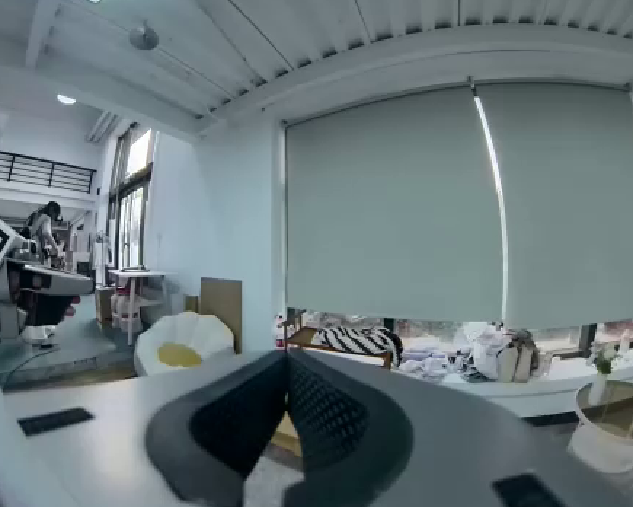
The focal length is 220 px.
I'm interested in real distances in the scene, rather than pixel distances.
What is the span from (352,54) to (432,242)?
1.57m

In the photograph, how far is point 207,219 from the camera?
7.014 feet

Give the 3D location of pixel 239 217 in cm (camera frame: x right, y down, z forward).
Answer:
(-71.5, -33.1, 194.6)

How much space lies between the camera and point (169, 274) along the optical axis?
8.030ft

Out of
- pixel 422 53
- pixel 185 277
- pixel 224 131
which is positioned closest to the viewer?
pixel 422 53

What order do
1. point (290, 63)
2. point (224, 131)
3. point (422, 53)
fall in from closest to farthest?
1. point (422, 53)
2. point (290, 63)
3. point (224, 131)

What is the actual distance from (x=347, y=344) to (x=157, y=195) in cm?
312.2

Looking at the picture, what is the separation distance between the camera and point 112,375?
135.9 centimetres

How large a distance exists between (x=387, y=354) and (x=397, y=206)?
3.332 ft

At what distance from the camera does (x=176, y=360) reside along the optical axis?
1527 millimetres

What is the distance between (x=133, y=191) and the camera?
3.65m

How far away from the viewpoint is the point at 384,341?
1.21 m

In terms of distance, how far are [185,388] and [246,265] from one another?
1.94 m

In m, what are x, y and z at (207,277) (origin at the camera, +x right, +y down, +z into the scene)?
(-1.132, 0.261, 2.122)

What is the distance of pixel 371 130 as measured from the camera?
163.3 centimetres

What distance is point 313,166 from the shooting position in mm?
1853

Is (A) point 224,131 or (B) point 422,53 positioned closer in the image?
(B) point 422,53

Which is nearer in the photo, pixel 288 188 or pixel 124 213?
pixel 288 188

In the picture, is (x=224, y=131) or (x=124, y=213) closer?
(x=224, y=131)

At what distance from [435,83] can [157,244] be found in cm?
358.9

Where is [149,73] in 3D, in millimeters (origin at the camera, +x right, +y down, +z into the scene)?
(-1451, -1600, 1264)

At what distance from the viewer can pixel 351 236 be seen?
67.84 inches

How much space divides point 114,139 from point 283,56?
6.39 m
